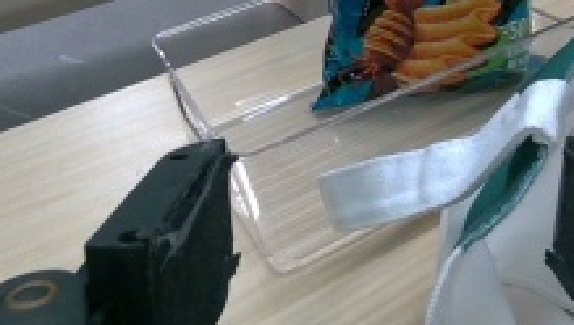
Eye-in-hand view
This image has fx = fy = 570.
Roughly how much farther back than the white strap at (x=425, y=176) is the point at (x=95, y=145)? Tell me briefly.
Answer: Roughly 23.2 centimetres farther from the camera.
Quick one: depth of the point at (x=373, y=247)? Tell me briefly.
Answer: About 30.4 centimetres.
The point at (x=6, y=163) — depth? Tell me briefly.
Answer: Somewhere near 42.6 centimetres.
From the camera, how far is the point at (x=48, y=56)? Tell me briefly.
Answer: About 211.3 centimetres.
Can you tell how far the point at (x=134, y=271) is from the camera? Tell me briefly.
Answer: Depth: 7.1 centimetres.
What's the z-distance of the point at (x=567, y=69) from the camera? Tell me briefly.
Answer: About 17.3 centimetres.
